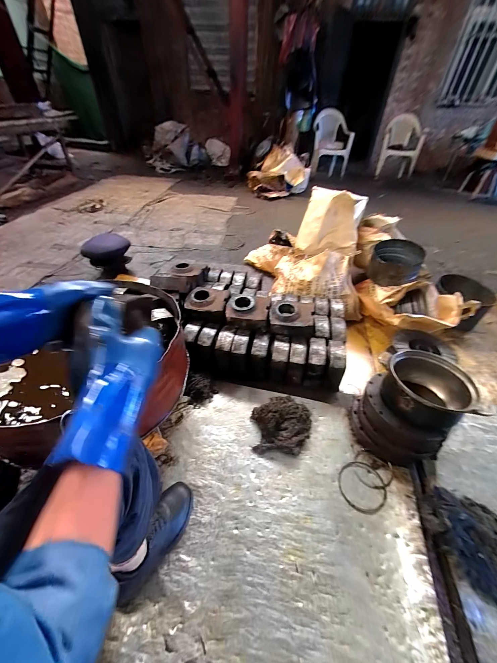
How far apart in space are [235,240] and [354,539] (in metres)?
2.02

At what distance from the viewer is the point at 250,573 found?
2.017 ft

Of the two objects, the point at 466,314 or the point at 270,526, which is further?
the point at 466,314

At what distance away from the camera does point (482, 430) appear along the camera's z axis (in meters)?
0.89

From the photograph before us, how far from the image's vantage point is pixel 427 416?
0.68 m

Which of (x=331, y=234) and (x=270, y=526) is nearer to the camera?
(x=270, y=526)

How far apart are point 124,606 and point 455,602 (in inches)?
29.41

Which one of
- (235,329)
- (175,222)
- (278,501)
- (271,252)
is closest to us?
(278,501)

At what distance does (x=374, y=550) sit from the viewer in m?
0.64

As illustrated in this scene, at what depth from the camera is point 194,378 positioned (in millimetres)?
967

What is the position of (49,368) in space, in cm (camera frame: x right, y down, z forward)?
(-57.3, 10.7, 73.8)

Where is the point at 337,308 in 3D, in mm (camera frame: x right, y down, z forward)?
(403, -103, 1161)

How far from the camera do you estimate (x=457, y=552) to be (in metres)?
0.64

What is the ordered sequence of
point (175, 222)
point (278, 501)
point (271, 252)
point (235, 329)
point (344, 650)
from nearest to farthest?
point (344, 650) < point (278, 501) < point (235, 329) < point (271, 252) < point (175, 222)

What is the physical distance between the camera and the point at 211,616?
0.56 m

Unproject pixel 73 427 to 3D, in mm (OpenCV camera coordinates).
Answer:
(-189, 104, 277)

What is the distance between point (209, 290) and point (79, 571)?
0.98 m

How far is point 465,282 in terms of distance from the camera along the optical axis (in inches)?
54.86

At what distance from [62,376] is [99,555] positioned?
621 mm

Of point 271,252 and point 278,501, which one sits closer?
point 278,501

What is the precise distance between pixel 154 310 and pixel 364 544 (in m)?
0.85

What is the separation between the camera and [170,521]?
0.62 m

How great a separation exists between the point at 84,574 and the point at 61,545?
1.34 inches
